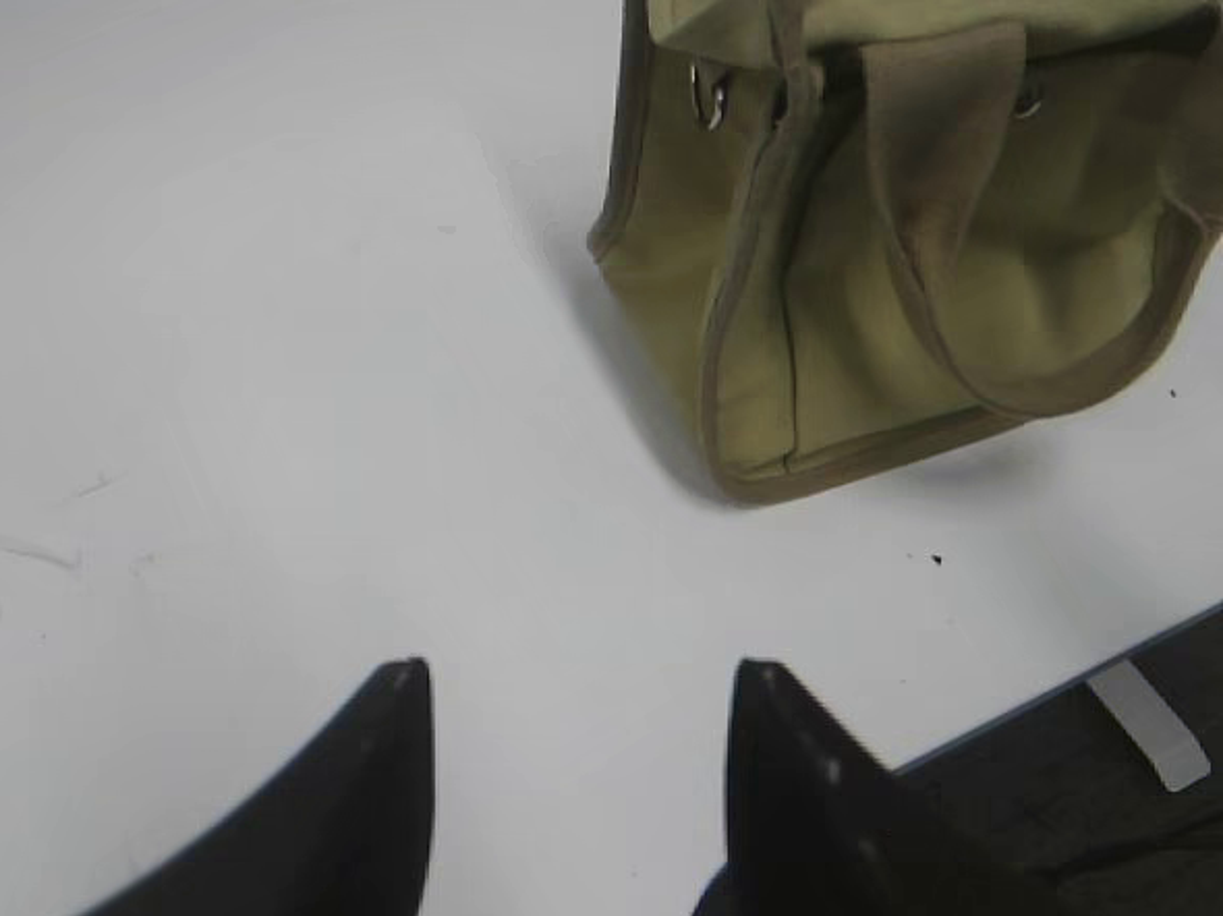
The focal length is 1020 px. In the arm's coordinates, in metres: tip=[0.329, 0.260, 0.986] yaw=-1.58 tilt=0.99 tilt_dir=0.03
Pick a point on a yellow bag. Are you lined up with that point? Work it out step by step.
Yellow bag: pixel (892, 231)
Spot straight below the gripper: below the image
Error right in the image ≈ 0.092 m
Error up in the image ≈ 0.201 m
Image right, in the arm's axes = (cos(yaw), sin(yaw)) = (cos(-1.58), sin(-1.58)) = (-0.009, -1.000)
Image up, in the arm's axes = (-sin(yaw), cos(yaw)) = (1.000, -0.009)
Move = error right × image right + error up × image up = 0.092 × (-0.009, -1.000) + 0.201 × (1.000, -0.009) = (0.200, -0.094) m
Target = tip + move = (0.329, 0.260) + (0.200, -0.094) = (0.529, 0.166) m
Distance to move = √(0.200² + (-0.094)²) = 0.221 m
Lined up (within 0.02 m)? 0.221 ≥ 0.02, so no
